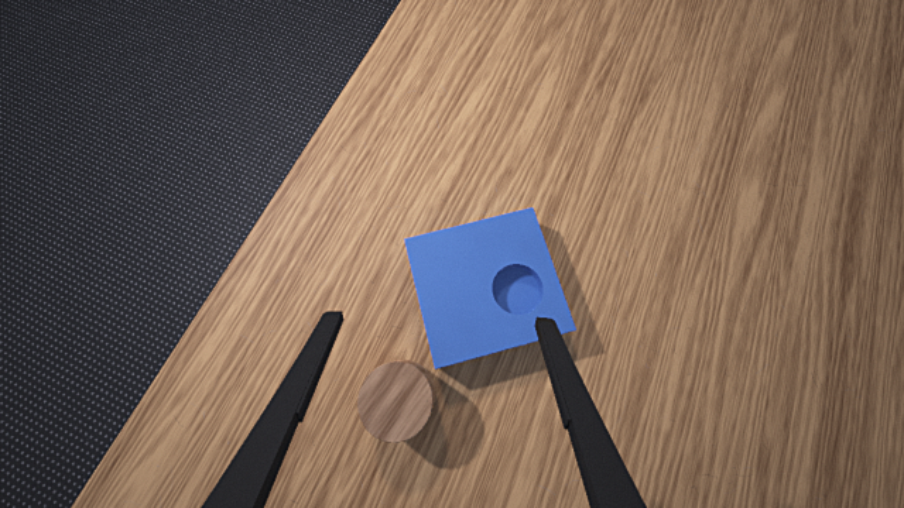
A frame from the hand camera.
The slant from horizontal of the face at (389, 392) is 0°.
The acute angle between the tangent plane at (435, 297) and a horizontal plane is 0°.
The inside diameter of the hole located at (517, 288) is 1.5 inches.
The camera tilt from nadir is 15°.
